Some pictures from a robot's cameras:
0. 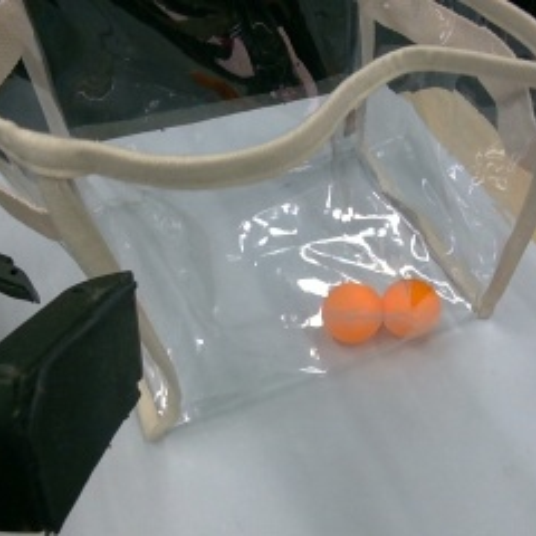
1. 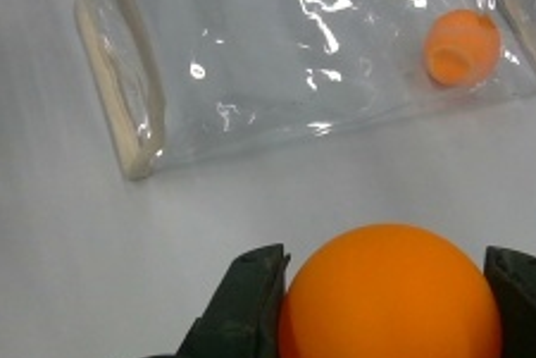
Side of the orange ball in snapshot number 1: right.
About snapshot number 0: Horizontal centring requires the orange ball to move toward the left.
